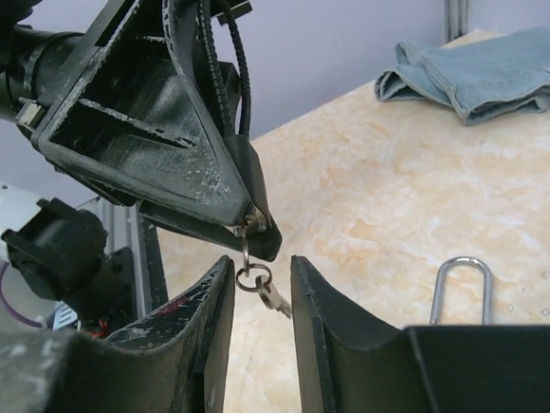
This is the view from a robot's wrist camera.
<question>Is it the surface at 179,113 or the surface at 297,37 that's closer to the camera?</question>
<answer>surface at 179,113</answer>
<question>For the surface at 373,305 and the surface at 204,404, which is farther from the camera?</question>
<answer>surface at 373,305</answer>
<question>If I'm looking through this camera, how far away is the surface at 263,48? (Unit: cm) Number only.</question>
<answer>67</answer>
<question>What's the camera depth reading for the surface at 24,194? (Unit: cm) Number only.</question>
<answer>38</answer>
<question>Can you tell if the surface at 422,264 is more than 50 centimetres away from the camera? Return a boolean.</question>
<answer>false</answer>
